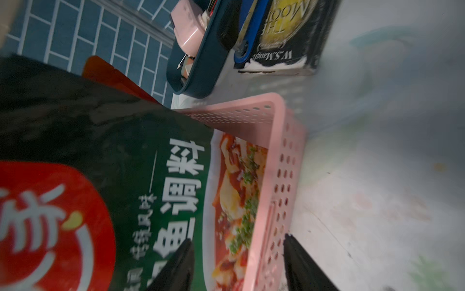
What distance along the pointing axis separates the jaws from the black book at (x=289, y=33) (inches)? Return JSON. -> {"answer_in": 7.8}
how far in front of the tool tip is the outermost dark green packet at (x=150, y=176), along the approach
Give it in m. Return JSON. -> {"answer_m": 0.030}
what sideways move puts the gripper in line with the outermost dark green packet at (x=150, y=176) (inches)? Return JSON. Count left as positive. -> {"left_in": 2.3}
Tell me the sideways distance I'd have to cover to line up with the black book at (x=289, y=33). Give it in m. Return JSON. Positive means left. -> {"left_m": -0.071}
